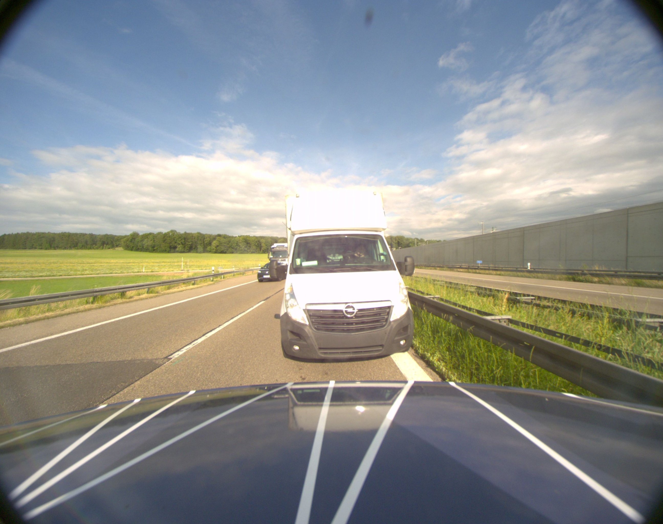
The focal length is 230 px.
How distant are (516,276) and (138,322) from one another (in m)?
28.5

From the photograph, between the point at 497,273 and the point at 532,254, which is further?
the point at 532,254

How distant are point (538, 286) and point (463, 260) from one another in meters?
30.5

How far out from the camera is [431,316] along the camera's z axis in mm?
4538

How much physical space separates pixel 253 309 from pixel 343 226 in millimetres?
5607

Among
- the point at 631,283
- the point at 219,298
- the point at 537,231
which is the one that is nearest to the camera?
the point at 219,298

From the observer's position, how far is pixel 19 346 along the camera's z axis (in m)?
5.30

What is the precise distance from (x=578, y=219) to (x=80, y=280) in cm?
7060

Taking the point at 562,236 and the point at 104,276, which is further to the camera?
the point at 104,276

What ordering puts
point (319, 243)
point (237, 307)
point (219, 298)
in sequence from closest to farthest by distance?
point (319, 243) → point (237, 307) → point (219, 298)

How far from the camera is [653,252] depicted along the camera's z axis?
17.7 m

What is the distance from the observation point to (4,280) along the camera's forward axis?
37157mm

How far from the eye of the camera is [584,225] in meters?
22.5

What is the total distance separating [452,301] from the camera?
20.6ft

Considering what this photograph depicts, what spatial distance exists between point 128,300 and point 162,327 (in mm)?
7156

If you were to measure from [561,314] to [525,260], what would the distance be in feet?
106

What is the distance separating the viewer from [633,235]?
18824mm

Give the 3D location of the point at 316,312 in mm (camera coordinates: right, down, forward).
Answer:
(-217, 620, 3023)

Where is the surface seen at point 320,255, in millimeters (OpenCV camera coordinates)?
(-269, -200, 5252)

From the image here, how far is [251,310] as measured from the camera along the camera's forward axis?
8.33 m

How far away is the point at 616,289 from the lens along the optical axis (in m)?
13.2

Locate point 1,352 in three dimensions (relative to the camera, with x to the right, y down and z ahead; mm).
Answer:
(-7088, 1875, 4976)
